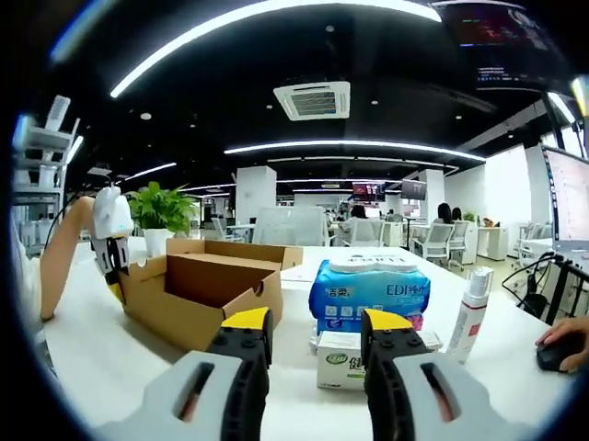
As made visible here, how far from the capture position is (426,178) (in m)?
4.612

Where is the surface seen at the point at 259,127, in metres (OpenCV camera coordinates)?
(-0.915, -1.753, 3.111)

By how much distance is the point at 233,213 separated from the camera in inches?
193.09

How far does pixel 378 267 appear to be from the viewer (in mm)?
211

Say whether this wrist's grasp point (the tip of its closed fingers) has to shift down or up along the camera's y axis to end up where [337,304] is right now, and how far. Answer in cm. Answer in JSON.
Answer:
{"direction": "down", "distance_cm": 3.4}

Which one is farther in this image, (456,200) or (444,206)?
(456,200)

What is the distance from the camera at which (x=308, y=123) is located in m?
3.065

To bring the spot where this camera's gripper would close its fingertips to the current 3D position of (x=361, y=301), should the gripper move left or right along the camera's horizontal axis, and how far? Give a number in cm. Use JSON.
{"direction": "right", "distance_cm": 4.6}

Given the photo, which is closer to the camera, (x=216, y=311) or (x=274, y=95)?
(x=216, y=311)

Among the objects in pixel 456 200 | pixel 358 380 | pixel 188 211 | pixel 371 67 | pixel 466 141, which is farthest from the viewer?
pixel 456 200

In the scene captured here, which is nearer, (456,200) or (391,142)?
(391,142)

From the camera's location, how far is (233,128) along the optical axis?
3.048m

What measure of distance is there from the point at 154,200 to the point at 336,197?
14.236 ft

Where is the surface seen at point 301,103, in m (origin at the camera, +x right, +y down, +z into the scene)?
(-0.115, -1.665, 2.299)

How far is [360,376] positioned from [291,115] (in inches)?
121.40

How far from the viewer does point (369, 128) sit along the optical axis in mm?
3110

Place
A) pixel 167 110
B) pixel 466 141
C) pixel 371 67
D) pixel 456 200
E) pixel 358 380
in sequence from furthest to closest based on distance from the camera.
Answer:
pixel 456 200 → pixel 466 141 → pixel 167 110 → pixel 371 67 → pixel 358 380

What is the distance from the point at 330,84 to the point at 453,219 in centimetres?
268.7

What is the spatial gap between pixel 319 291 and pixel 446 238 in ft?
9.593

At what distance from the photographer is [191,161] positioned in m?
4.210

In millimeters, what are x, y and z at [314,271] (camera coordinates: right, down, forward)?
(15, 153, 613)

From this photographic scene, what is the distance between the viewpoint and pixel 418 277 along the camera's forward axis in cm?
18.9

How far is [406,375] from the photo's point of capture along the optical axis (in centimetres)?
4.6

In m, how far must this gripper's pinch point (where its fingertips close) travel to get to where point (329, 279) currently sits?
0.079

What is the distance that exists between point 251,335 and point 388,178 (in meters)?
5.622

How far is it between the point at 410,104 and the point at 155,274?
10.730 ft

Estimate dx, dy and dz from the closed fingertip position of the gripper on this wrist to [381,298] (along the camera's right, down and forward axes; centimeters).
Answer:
(6.9, 2.8, 6.8)
